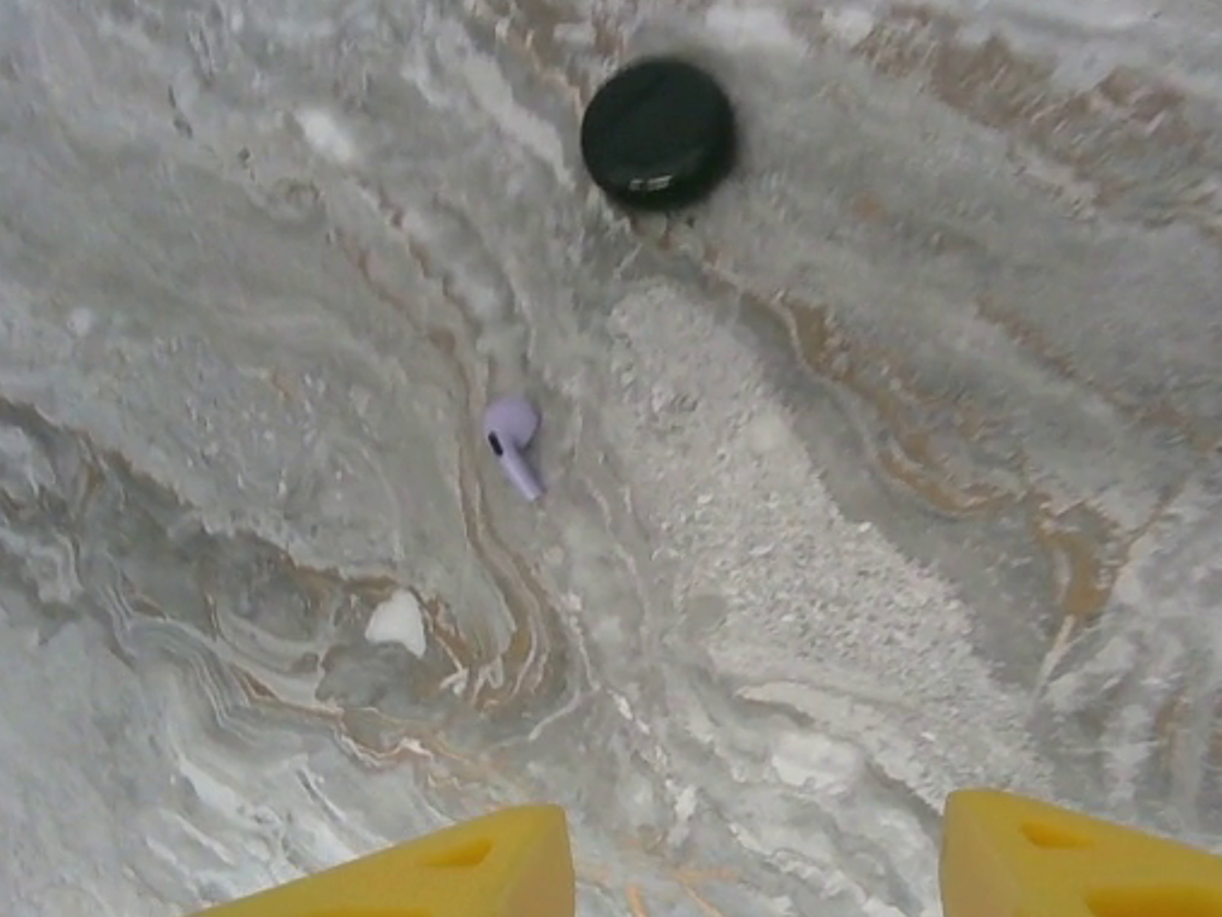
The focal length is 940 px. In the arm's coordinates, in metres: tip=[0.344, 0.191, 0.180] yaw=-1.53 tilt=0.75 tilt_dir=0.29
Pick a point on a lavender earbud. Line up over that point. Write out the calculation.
Lavender earbud: at (508, 417)
Going straight down, the gripper lands at: (889, 777)
Error right in the picture: about -0.109 m
Error up in the picture: about 0.105 m
Picture right, in the arm's axes = (cos(yaw), sin(yaw)) = (cos(-1.53), sin(-1.53)) = (0.041, -0.999)
Picture up, in the arm's axes = (-sin(yaw), cos(yaw)) = (0.999, 0.041)
Move = error right * picture right + error up * picture up = -0.109 * (0.041, -0.999) + 0.105 * (0.999, 0.041) = (0.100, 0.113) m
Target = tip + move = (0.344, 0.191) + (0.100, 0.113) = (0.444, 0.304) m
Distance to move = sqrt(0.100^2 + 0.113^2) = 0.151 m
Already lined up (within 0.02 m)? 0.151 >= 0.02, so no
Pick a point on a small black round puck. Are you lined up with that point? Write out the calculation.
Small black round puck: at (657, 128)
Going straight down, the gripper lands at: (889, 777)
Error right in the picture: about -0.058 m
Error up in the picture: about 0.186 m
Picture right, in the arm's axes = (cos(yaw), sin(yaw)) = (cos(-1.53), sin(-1.53)) = (0.041, -0.999)
Picture up, in the arm's axes = (-sin(yaw), cos(yaw)) = (0.999, 0.041)
Move = error right * picture right + error up * picture up = -0.058 * (0.041, -0.999) + 0.186 * (0.999, 0.041) = (0.183, 0.066) m
Target = tip + move = (0.344, 0.191) + (0.183, 0.066) = (0.527, 0.257) m
Distance to move = sqrt(0.183^2 + 0.066^2) = 0.195 m
Lined up (within 0.02 m)? 0.195 >= 0.02, so no
